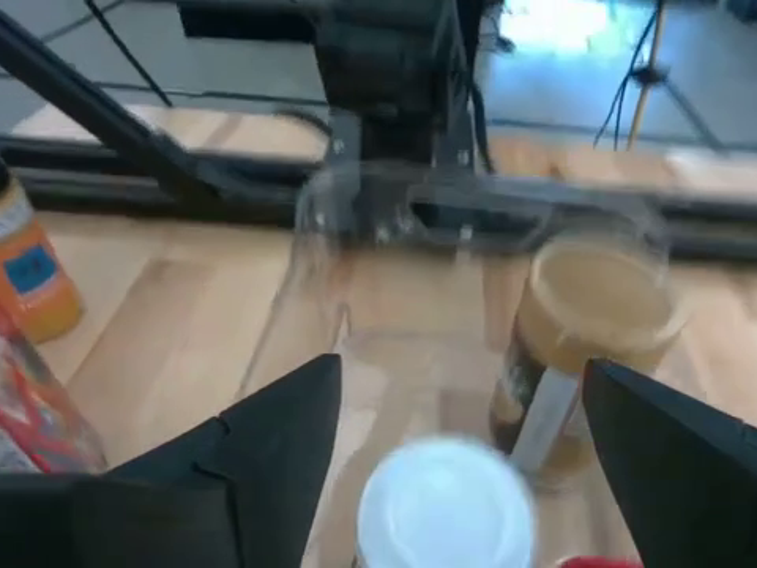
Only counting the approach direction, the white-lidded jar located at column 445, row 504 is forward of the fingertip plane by 0.7 centimeters.
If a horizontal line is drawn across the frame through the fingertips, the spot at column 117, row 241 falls above it.
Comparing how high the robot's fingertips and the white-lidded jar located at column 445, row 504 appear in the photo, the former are higher.
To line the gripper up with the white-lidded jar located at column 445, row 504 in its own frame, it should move 0.5 centimeters left and 4.2 centimeters down.
